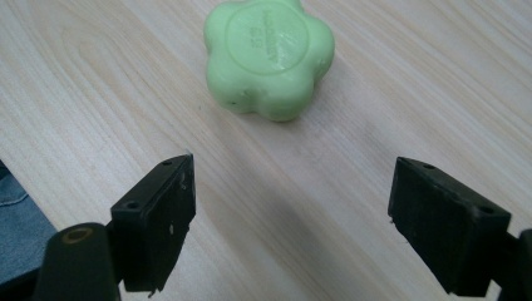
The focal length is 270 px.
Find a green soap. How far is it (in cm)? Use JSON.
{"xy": [270, 43], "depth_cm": 12.4}
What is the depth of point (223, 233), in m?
0.142
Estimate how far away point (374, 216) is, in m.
0.146
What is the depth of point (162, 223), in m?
0.071
